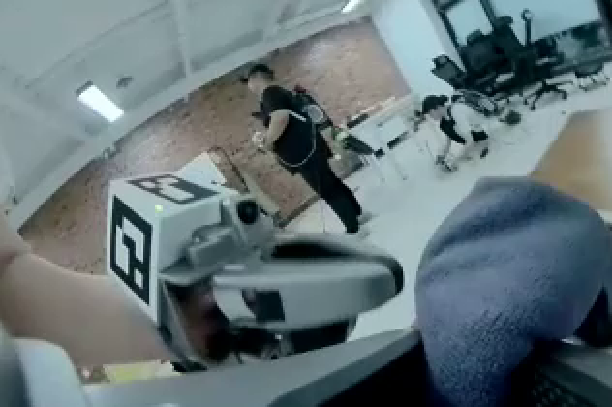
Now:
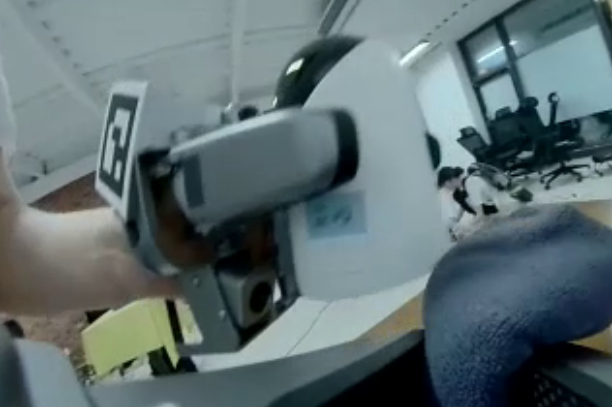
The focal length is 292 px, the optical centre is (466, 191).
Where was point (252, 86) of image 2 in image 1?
[206, 50]
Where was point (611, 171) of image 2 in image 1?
[595, 85]
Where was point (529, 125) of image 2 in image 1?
[506, 44]
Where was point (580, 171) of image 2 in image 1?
[563, 88]
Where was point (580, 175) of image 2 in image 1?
[564, 92]
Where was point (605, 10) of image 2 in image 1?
out of view
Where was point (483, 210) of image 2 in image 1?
[472, 137]
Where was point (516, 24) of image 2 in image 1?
out of view
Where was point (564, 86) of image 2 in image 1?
[536, 2]
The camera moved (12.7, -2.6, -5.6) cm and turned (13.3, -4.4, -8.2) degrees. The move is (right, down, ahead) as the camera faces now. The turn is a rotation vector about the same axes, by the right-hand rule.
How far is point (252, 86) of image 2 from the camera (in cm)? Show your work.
Same point in image 1: (206, 50)
Lens distortion: too large to triangulate
Depth ≈ 380.4 cm
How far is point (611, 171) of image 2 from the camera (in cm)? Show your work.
Same point in image 1: (595, 85)
Lens distortion: too large to triangulate
Depth ≈ 306.2 cm
